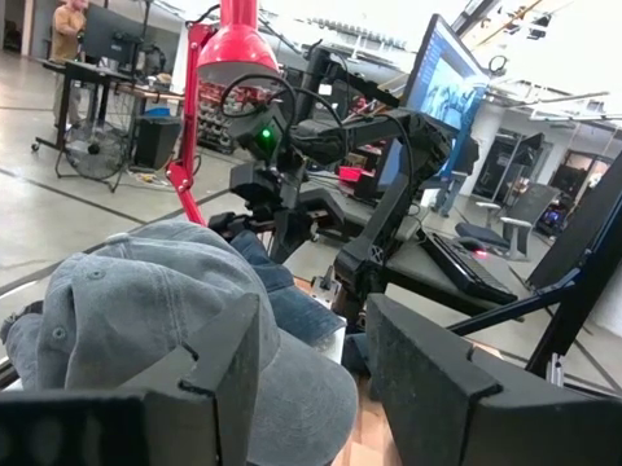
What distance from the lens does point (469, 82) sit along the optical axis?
1282 mm

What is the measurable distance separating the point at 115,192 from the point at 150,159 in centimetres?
74.1

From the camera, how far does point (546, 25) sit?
4476mm

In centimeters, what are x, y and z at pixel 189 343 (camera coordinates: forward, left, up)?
(7.5, 2.2, -2.0)

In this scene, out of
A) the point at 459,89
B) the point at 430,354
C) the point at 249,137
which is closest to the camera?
the point at 430,354

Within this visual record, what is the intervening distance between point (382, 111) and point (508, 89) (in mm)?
4821

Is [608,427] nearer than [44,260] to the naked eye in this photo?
Yes

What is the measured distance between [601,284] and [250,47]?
0.680m

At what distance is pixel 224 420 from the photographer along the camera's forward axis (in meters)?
0.066

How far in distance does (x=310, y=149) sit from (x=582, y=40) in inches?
201.18

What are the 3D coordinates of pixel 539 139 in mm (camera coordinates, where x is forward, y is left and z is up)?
(4674, -2432, 1004)

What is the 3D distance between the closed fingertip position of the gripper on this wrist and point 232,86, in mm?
498

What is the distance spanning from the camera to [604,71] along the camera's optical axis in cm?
449.2

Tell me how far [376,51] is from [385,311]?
16.597 feet

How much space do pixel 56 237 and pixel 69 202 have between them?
471mm

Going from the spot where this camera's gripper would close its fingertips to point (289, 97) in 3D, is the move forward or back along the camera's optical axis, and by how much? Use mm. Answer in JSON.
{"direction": "forward", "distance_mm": 418}

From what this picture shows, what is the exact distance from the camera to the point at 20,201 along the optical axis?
2.355m

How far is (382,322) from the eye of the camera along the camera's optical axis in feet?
0.302

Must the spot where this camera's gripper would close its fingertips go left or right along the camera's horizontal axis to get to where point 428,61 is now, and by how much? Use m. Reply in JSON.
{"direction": "right", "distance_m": 0.265}

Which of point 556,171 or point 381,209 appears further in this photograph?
point 556,171

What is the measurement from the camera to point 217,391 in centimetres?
6.0

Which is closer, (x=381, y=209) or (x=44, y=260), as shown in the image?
(x=381, y=209)

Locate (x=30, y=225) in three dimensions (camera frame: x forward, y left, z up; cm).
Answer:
(216.9, 153.7, 4.0)

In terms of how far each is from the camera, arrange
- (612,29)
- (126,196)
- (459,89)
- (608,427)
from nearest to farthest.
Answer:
(608,427) → (459,89) → (126,196) → (612,29)

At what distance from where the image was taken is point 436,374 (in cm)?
7.0

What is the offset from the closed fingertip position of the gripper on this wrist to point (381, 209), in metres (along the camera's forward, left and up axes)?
(0.637, -0.121, 0.062)

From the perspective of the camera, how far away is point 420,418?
76 millimetres
